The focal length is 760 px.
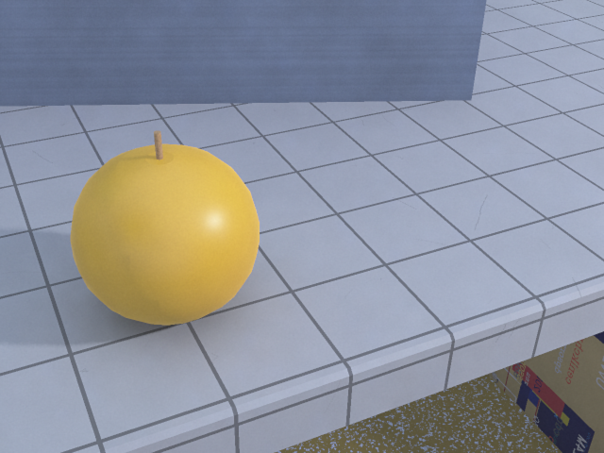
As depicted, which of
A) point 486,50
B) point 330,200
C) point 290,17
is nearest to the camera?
point 330,200

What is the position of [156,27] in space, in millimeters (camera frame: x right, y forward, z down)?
(-83, 433, -113)

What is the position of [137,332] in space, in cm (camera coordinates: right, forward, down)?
(-6.2, 28.7, 4.0)

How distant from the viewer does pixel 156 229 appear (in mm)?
252

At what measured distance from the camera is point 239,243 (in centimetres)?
26.7

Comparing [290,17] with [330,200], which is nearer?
[330,200]

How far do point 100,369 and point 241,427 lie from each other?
0.180ft

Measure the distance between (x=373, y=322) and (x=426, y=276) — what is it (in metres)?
0.039

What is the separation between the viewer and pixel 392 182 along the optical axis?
38.5cm

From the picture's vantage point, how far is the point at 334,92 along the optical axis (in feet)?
1.516

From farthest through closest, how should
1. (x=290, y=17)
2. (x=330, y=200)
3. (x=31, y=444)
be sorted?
(x=290, y=17), (x=330, y=200), (x=31, y=444)

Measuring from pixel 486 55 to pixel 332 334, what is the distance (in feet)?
1.048

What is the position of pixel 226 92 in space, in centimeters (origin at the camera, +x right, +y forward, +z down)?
(-4.5, 45.7, -8.1)

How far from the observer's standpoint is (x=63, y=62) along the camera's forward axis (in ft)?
1.444

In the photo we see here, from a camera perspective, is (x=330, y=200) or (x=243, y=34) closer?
(x=330, y=200)

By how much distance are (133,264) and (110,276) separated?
0.011 m

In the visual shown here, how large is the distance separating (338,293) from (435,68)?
204 millimetres

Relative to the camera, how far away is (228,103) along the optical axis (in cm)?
46.1

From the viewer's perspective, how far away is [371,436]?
1208mm

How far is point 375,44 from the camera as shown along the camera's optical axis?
44.7 cm

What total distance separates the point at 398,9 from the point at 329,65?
0.167ft

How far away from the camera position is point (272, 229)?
0.347m
